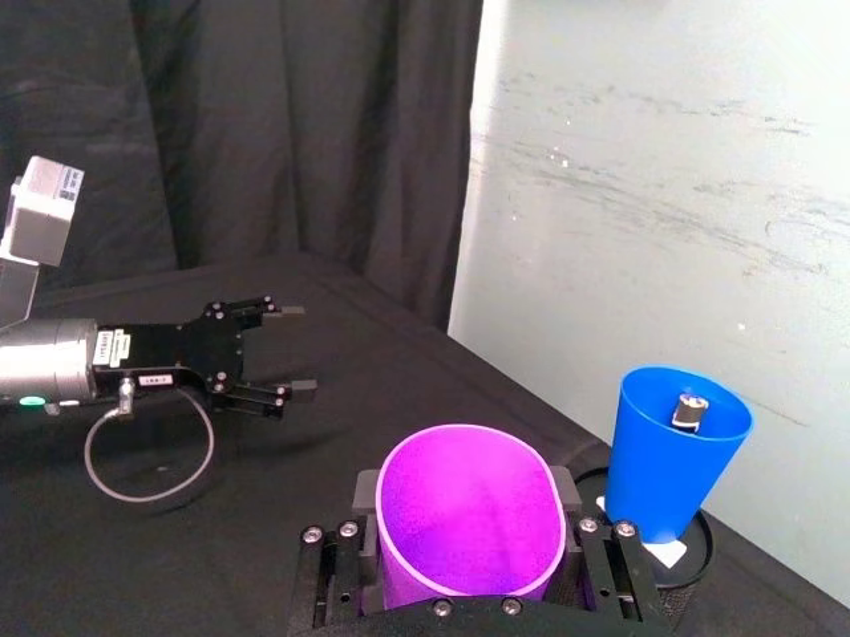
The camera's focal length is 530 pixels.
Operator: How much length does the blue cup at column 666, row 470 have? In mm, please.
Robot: It measures roughly 94mm.
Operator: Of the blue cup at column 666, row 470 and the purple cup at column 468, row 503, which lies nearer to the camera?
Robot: The purple cup, it seems.
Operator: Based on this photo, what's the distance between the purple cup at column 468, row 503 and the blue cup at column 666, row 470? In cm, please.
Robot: I'd say 13.6cm.
